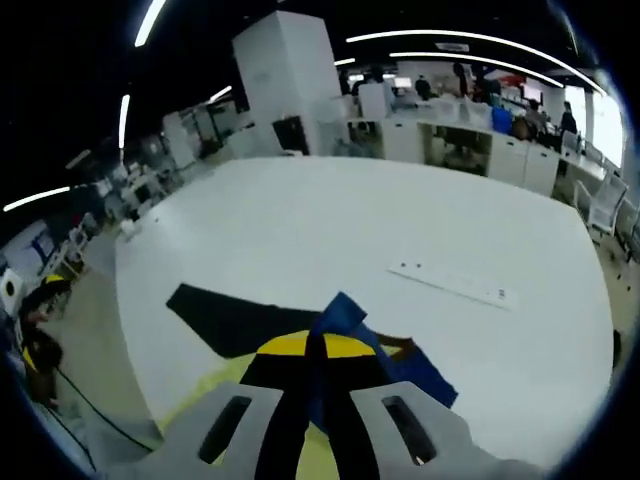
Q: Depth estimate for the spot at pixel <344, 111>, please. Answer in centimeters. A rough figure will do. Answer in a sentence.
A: From where the picture was taken, the spot at pixel <344, 111> is about 212 centimeters away.
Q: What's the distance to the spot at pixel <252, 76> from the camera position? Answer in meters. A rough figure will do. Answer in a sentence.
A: The camera is separated from the spot at pixel <252, 76> by 2.30 meters.
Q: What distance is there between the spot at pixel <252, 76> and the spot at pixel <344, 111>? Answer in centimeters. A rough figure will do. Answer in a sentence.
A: The straight-line distance between the spot at pixel <252, 76> and the spot at pixel <344, 111> is 155 centimeters.
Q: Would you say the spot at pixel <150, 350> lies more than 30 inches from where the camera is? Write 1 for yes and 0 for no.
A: 0
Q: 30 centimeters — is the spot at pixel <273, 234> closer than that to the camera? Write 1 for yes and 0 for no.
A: 0
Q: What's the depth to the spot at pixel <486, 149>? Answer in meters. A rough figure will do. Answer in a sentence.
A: Relative to the camera, the spot at pixel <486, 149> sits at a depth of 1.50 meters.
